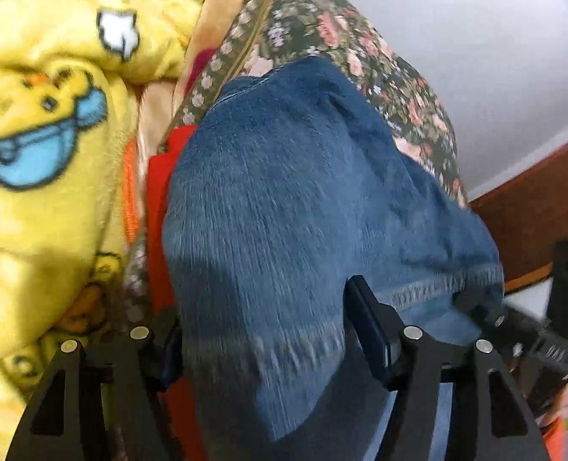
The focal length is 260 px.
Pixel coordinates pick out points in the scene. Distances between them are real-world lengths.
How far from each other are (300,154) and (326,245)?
0.038m

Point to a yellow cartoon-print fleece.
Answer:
(26,154)

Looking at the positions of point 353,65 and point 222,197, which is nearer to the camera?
point 222,197

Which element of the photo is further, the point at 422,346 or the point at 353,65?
the point at 353,65

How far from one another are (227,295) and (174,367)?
31mm

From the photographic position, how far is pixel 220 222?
8.6 centimetres

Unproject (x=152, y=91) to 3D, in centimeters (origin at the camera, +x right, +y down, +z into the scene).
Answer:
(-11.5, -12.0, 18.2)

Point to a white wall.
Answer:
(489,26)

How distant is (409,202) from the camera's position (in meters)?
0.139

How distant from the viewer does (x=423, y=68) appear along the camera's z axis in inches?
39.81

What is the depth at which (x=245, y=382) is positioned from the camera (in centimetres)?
6.6

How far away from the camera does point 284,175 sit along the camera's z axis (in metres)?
0.094

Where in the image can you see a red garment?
(160, 213)

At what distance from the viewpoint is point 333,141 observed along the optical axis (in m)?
0.109

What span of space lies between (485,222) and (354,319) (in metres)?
2.310

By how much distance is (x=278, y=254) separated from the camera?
8.3 centimetres

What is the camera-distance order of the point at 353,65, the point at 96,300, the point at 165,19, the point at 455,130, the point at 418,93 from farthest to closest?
the point at 455,130 → the point at 418,93 → the point at 353,65 → the point at 165,19 → the point at 96,300

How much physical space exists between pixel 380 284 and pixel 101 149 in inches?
6.02

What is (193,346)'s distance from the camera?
7.4cm

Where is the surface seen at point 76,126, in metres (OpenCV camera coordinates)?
(-0.094, -0.046, 0.083)
